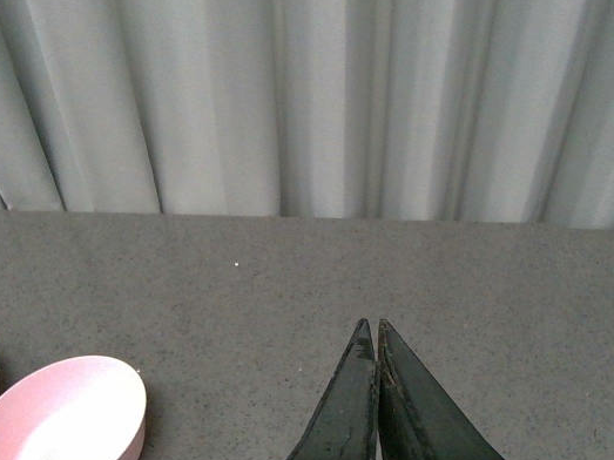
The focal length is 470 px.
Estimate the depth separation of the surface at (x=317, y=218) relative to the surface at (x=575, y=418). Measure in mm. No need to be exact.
286 mm
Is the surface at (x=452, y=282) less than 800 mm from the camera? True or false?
True
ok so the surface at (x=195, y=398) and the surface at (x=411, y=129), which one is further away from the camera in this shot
The surface at (x=411, y=129)
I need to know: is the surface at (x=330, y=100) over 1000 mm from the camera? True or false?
False
